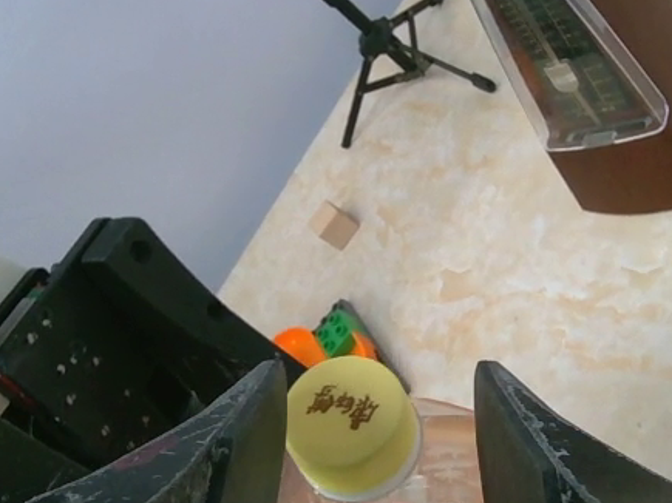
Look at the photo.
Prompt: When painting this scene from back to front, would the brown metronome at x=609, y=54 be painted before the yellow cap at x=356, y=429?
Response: yes

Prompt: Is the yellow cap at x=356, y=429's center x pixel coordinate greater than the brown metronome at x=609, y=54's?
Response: no

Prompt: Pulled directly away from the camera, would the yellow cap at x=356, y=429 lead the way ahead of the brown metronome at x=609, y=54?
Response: no

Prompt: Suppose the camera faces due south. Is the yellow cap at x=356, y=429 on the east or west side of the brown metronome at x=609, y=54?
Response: east

